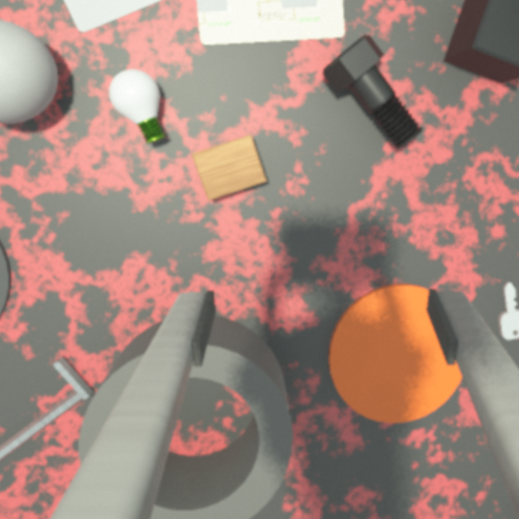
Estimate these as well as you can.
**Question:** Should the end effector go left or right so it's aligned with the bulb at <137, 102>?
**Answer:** With respect to the fingers, the bulb at <137, 102> is located on the left.

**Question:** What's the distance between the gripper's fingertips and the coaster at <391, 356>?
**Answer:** From the fingertips, the distance to the coaster at <391, 356> comes to 224 mm.

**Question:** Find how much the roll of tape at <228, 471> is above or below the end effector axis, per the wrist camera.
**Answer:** In the gripper frame, the vertical correction needed to align with the roll of tape at <228, 471> is 198 mm down.

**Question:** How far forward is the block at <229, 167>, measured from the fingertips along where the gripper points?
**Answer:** Looking down the gripper's axis, the fingertips are behind the block at <229, 167> by 165 mm.

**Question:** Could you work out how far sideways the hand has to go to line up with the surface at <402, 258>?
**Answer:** The side-to-side move that centers the gripper on the surface at <402, 258> is 61 mm to the right.

